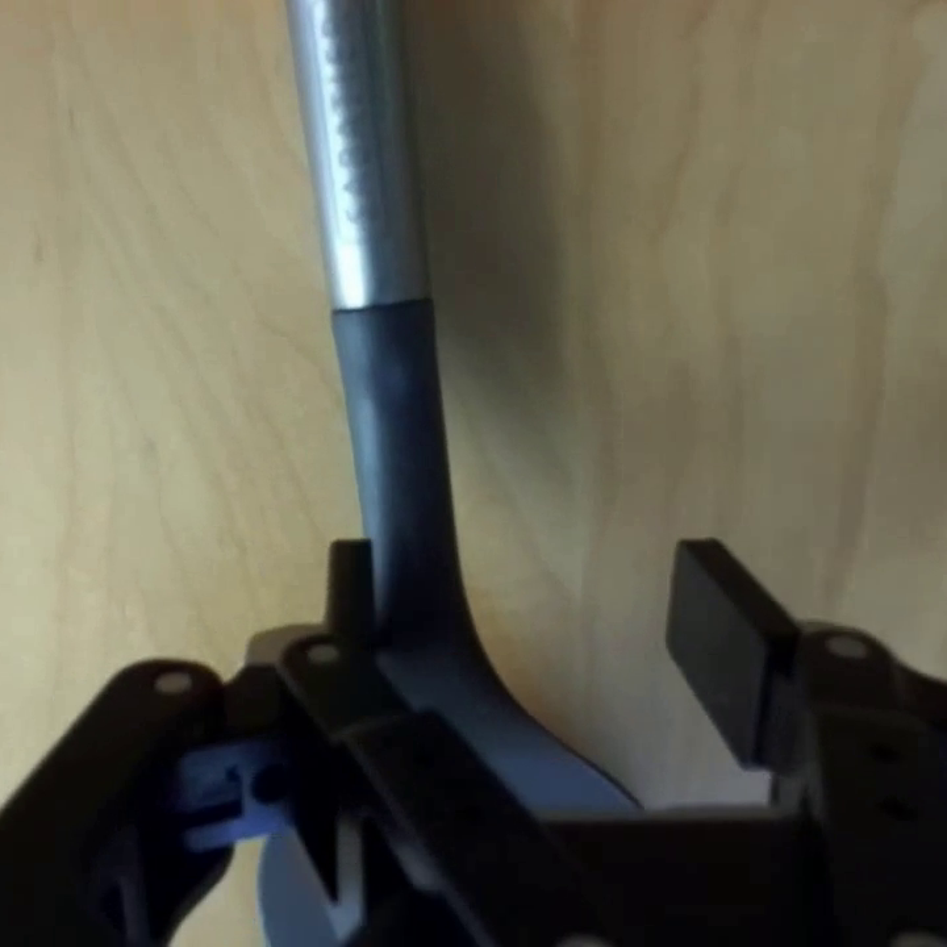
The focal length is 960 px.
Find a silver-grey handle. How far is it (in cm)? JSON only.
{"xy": [362, 159], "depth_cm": 15.2}
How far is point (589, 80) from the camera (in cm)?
17.1
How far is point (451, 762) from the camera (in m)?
0.10
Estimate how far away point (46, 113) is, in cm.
18.0
